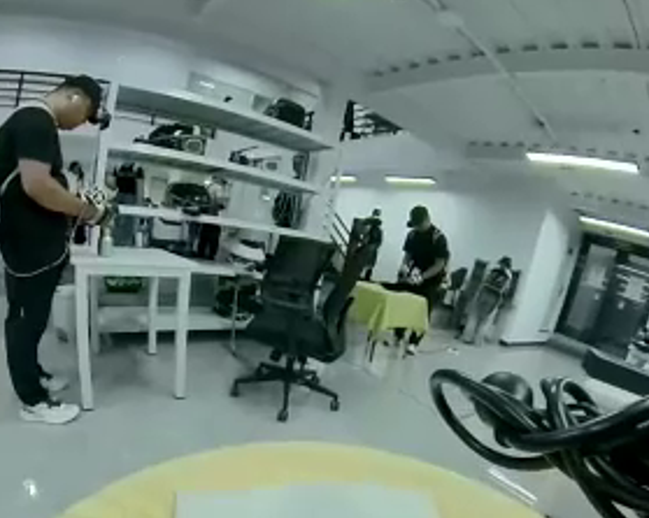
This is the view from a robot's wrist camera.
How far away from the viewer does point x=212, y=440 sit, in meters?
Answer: 1.474
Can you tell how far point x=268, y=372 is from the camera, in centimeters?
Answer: 218.2
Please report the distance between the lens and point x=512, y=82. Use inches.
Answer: 123.9
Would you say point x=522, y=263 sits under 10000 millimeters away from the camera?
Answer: yes
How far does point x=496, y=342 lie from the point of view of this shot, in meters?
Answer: 5.653
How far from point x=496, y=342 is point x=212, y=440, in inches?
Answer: 216.4
